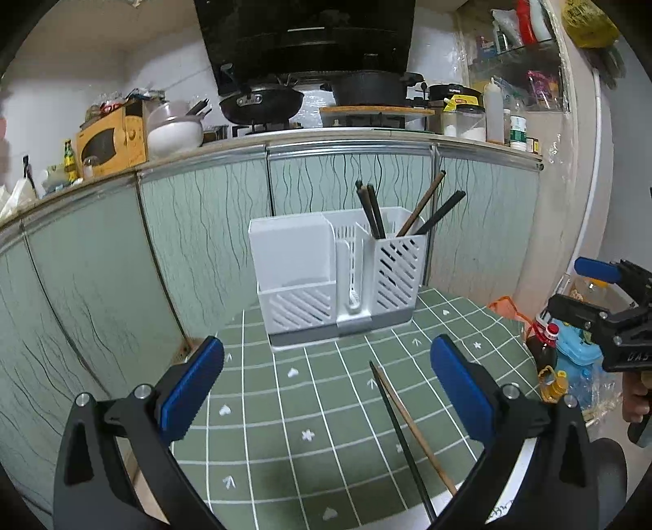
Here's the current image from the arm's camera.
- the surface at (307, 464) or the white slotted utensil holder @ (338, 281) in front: the surface at (307, 464)
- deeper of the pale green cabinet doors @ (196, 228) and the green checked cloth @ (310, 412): the pale green cabinet doors
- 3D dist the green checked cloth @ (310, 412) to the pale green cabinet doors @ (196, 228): 0.636 metres
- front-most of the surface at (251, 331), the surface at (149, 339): the surface at (251, 331)
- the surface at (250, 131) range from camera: 0.846 metres
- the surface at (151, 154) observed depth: 0.583 metres
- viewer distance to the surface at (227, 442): 0.227 metres
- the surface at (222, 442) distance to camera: 0.226 metres
